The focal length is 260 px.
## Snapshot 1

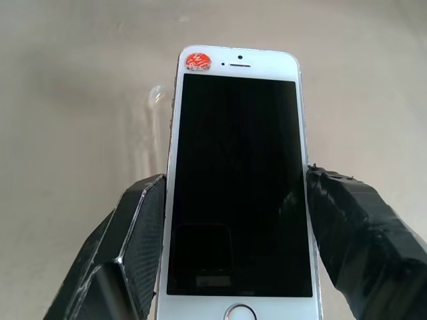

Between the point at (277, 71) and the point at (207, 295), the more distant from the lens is the point at (277, 71).
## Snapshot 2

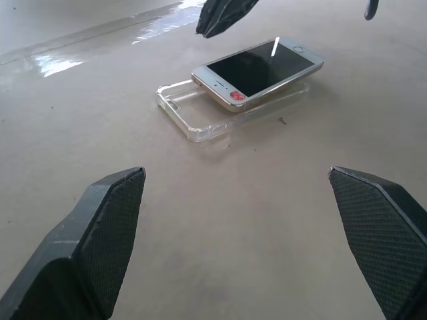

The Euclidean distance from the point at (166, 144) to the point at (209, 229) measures 68 mm.
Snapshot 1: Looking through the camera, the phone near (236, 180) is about 99 mm away.
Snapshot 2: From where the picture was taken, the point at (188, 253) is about 127 mm away.
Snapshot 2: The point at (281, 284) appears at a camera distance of 120 mm.
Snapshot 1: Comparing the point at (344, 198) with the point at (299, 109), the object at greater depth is the point at (299, 109).
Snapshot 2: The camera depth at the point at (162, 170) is 163 mm.
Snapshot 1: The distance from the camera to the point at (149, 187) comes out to 81 mm.
